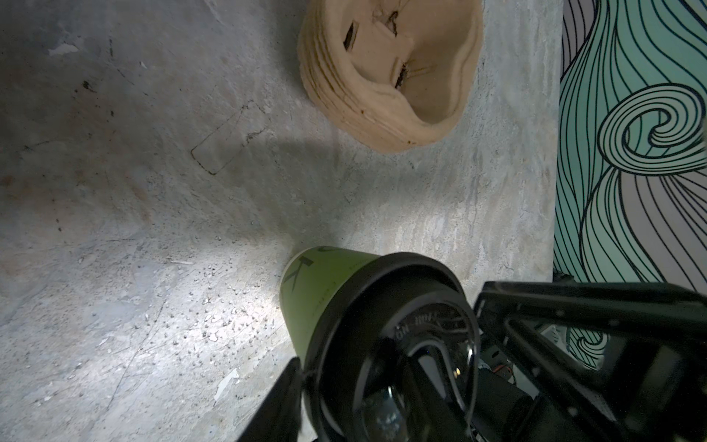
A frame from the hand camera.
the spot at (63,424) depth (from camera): 0.142 m
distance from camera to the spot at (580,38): 0.385 m
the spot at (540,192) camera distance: 0.387 m
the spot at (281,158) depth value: 0.186 m
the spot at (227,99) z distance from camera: 0.165 m
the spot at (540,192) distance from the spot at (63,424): 0.548 m
